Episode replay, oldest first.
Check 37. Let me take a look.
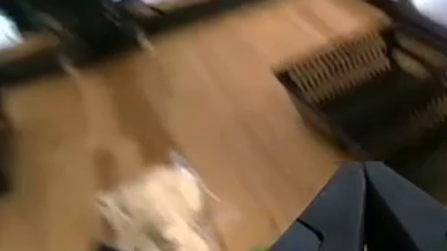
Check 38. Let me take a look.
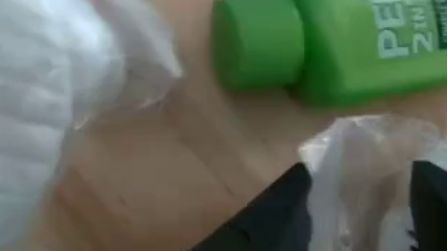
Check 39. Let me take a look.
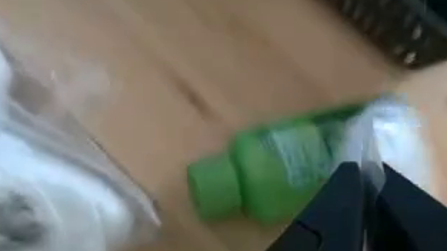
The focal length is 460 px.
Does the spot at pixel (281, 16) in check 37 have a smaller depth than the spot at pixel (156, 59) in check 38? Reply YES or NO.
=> NO
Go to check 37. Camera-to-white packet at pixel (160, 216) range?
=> around 372 mm
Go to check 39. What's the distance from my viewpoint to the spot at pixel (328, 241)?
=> around 66 mm
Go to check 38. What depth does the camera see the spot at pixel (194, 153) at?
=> around 114 mm
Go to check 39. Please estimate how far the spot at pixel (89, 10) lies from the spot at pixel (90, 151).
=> around 64 mm
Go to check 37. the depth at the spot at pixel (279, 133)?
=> around 469 mm
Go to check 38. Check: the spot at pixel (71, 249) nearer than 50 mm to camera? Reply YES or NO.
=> NO
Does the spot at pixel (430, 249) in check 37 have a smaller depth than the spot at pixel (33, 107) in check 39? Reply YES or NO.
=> YES
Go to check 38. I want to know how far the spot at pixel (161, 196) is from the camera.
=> around 111 mm
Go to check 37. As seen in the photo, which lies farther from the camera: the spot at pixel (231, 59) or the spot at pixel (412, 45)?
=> the spot at pixel (231, 59)
